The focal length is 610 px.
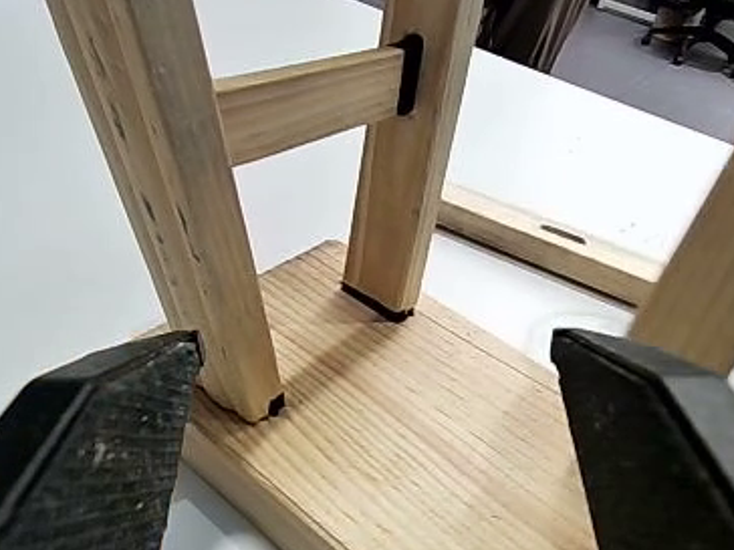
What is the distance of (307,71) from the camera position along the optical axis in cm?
19.1

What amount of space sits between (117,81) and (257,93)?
0.134ft

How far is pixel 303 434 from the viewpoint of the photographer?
0.744ft

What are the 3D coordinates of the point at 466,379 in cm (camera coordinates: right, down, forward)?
(4.4, 4.6, 26.6)

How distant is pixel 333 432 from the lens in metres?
0.23

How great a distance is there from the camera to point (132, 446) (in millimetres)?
75

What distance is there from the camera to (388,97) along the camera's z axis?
231mm

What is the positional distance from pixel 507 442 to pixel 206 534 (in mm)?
120

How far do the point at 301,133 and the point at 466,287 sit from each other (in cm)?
18.7

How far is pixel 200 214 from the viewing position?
0.17m

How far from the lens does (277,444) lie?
221 millimetres

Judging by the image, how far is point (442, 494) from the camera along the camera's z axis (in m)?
0.22

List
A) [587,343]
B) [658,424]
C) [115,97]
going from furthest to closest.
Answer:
[115,97] → [587,343] → [658,424]

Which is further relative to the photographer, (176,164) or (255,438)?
(255,438)

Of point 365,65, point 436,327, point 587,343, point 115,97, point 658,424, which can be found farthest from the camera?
point 436,327

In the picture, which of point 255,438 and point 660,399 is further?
point 255,438

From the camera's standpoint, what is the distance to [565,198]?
0.47 meters

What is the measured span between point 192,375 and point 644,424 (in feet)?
0.22

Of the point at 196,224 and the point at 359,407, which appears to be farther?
the point at 359,407

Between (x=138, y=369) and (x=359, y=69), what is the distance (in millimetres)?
160

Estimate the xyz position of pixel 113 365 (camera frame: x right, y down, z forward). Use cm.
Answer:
(-3.2, 1.1, 7.6)

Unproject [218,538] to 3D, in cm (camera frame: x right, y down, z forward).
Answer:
(-5.3, 9.4, 21.3)
